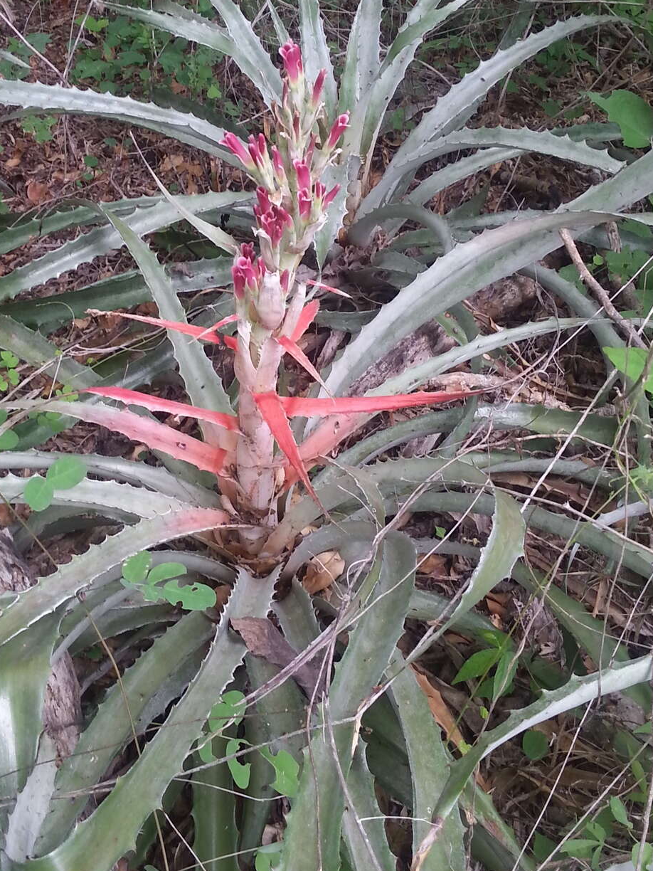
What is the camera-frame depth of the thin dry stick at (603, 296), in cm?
145.4
